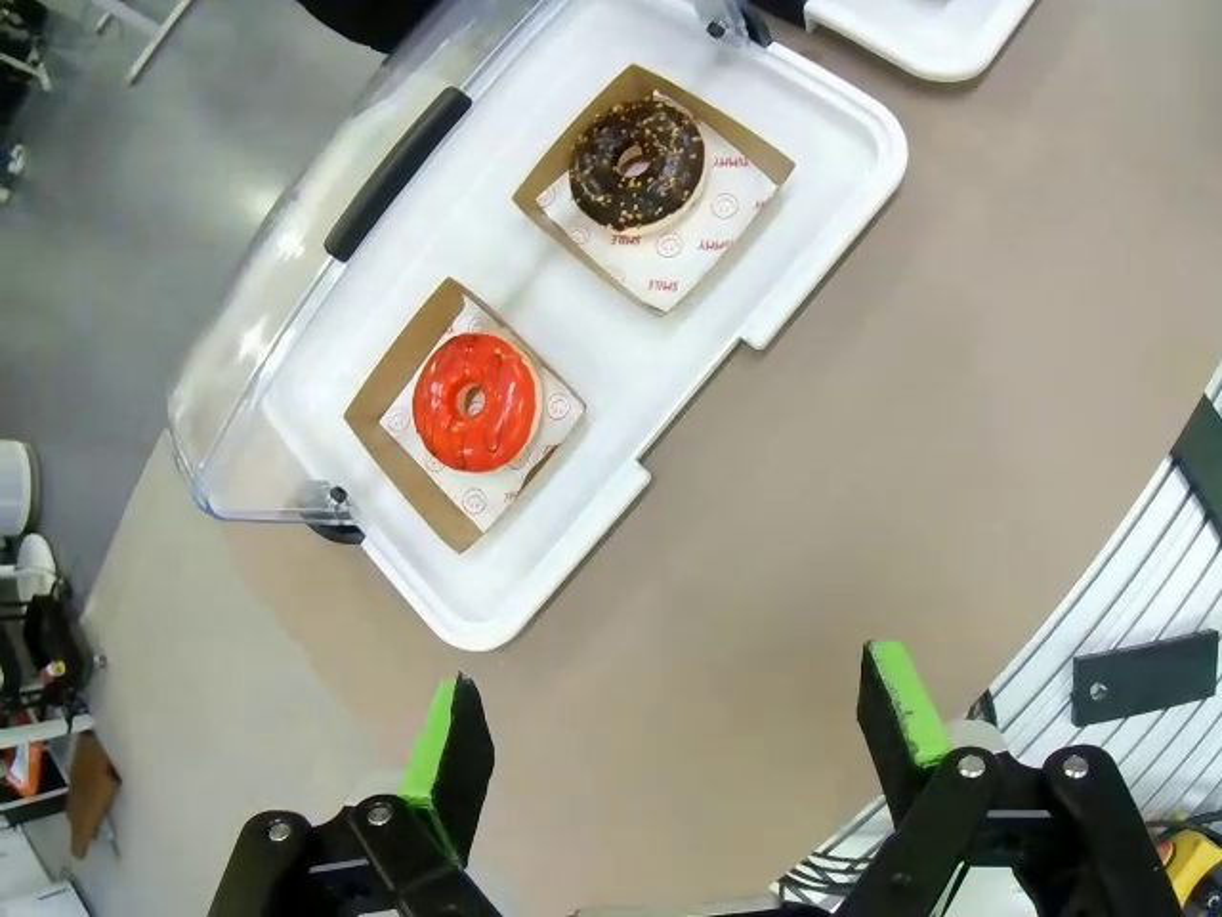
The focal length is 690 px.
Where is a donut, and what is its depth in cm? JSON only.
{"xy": [478, 400], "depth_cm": 44.9}
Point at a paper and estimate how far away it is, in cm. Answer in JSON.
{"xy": [482, 495], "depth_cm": 46.6}
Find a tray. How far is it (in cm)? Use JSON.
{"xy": [631, 362], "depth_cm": 44.2}
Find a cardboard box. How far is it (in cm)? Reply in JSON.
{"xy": [634, 85], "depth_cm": 42.3}
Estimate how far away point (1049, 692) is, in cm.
47.4
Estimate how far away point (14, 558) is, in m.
2.061
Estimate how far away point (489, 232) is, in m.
0.479
